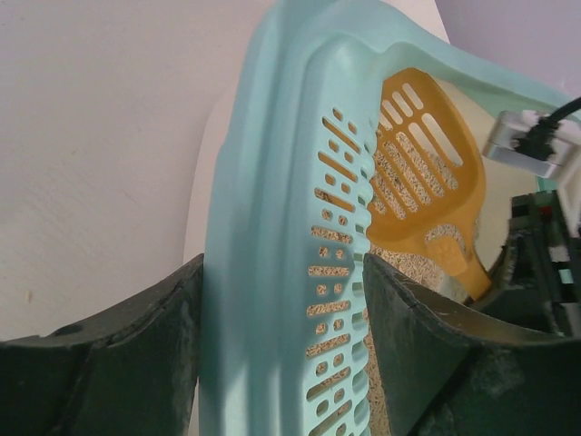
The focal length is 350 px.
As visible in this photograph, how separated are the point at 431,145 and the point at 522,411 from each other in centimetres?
22.0

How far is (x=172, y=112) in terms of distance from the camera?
208mm

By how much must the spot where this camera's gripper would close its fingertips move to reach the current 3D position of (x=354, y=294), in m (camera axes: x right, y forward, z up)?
(0.029, 0.008, -0.015)

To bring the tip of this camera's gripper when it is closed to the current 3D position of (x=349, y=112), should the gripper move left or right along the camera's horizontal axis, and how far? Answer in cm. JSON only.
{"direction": "right", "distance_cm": 2.8}

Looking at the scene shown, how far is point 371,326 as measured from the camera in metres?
0.136

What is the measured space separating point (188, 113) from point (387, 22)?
0.123 m

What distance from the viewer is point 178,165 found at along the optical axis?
0.209 meters

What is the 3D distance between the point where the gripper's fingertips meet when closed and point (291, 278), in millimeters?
23

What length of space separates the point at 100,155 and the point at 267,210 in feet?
0.360

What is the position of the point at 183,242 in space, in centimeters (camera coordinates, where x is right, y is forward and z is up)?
(-6.4, 20.8, -1.4)

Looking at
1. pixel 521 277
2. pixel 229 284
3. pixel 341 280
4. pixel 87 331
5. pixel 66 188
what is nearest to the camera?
pixel 87 331

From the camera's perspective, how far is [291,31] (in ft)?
0.471

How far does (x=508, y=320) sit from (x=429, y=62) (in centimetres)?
16.9

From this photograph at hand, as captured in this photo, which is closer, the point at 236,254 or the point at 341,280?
the point at 236,254

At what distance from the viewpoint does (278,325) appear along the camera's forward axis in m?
0.122

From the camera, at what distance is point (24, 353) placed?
0.044 metres

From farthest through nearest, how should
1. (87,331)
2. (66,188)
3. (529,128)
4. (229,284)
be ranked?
(529,128) > (66,188) > (229,284) > (87,331)

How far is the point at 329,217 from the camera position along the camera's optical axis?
0.481 ft

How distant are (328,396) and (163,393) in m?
0.073

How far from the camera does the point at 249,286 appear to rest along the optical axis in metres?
0.119

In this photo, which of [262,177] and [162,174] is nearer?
[262,177]

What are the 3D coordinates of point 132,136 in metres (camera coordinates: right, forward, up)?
(-0.088, 0.193, 0.045)

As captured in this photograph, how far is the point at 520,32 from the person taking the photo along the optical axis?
1.733 ft

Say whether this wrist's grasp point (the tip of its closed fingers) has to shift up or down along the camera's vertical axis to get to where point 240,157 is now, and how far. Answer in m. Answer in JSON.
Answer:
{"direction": "up", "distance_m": 0.040}

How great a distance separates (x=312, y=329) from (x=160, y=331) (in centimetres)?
6.1

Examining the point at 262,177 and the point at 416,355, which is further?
the point at 262,177

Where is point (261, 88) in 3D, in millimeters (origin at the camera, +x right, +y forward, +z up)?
(-12, 131, 48)
